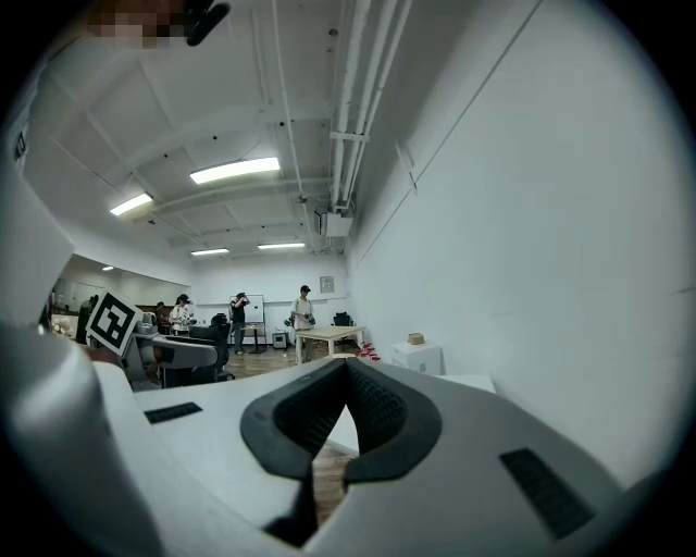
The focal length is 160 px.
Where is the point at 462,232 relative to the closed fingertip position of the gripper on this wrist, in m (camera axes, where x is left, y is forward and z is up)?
(-0.716, 0.748, 0.313)

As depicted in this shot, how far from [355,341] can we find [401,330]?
12.168 feet

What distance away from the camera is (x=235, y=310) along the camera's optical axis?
4279 mm

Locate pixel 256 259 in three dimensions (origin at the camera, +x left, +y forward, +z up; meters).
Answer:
(3.221, 5.459, 0.561)

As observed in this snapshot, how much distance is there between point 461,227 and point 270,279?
5686 mm

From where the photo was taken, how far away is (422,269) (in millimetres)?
1334

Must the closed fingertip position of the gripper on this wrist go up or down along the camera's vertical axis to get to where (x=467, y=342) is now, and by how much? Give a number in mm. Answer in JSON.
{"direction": "down", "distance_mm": 363}

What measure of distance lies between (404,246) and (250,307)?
17.609 ft

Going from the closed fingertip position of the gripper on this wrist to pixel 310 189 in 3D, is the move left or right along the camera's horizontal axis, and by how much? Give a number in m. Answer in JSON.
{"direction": "left", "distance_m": 0.693}

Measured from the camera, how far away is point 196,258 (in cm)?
498.0

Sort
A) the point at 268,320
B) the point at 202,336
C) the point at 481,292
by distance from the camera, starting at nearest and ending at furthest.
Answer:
the point at 481,292 → the point at 202,336 → the point at 268,320

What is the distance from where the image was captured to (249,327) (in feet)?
14.784

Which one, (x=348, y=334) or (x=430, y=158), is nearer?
(x=430, y=158)

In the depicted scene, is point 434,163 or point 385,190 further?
point 385,190

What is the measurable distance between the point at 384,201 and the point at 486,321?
6.214 ft

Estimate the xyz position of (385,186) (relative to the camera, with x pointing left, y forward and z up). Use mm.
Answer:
(-536, 2020, 1193)

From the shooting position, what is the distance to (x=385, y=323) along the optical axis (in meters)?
2.284

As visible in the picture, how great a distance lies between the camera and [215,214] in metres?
3.340

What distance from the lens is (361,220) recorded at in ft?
10.997

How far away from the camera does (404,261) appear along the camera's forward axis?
1667mm

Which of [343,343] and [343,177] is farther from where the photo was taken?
[343,343]

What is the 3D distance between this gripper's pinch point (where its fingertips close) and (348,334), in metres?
2.966

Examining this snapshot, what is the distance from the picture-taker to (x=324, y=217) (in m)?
3.185

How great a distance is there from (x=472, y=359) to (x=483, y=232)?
741mm

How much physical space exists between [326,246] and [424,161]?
14.737ft

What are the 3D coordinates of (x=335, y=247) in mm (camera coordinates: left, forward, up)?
(355, 5630, 958)

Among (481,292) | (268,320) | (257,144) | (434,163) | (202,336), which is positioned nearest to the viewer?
(481,292)
